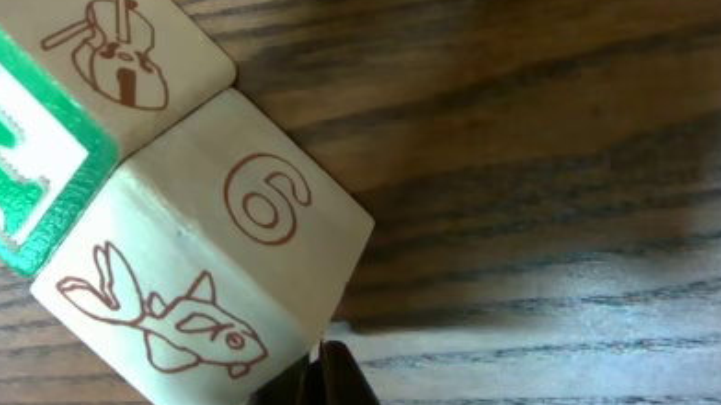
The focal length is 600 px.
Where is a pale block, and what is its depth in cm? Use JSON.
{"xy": [192, 278], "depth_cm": 6.7}
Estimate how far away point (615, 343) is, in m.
0.09
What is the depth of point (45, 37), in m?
0.07
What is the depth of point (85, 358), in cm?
13.4
